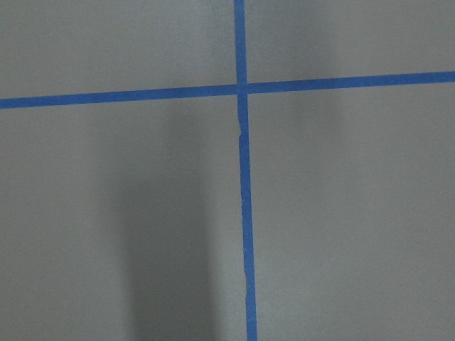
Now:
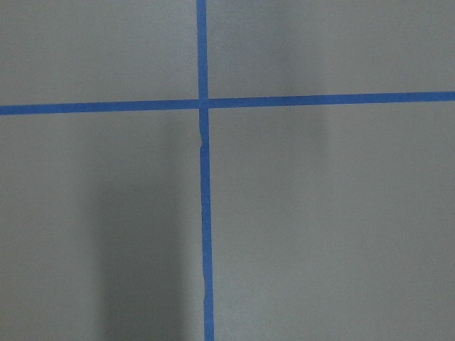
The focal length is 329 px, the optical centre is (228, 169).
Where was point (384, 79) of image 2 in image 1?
[443, 56]
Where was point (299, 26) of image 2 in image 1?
out of view
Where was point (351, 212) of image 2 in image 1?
[405, 204]
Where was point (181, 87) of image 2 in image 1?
[218, 71]
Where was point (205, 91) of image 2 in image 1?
[244, 76]
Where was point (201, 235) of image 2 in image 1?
[242, 230]
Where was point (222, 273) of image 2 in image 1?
[264, 270]
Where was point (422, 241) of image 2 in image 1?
out of view
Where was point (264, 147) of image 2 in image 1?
[308, 135]
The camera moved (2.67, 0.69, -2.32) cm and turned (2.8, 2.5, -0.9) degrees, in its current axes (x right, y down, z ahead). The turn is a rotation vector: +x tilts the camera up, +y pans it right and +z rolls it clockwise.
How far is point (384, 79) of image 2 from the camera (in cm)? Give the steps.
Same point in image 1: (443, 56)
Lens distortion: small
Without the rotation = (443, 56) rotated by (-2.8, -2.5, 0.9) degrees = (422, 80)
Parallax in x = 422 - 384 = 38 px
Pixels from centre = 422 - 228 = 194 px
Depth = (focal length × move right - pixels from centre × move ahead) / parallax = (329 × 2.67 - 194 × (-2.32)) / 38 = (878.43 - (-450.08)) / 38 = 1328.51 / 38 = 35.0 cm
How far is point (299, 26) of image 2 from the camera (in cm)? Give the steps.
Same point in image 1: out of view, so can't triangulate
Depth by eye ≈ 34.7 cm
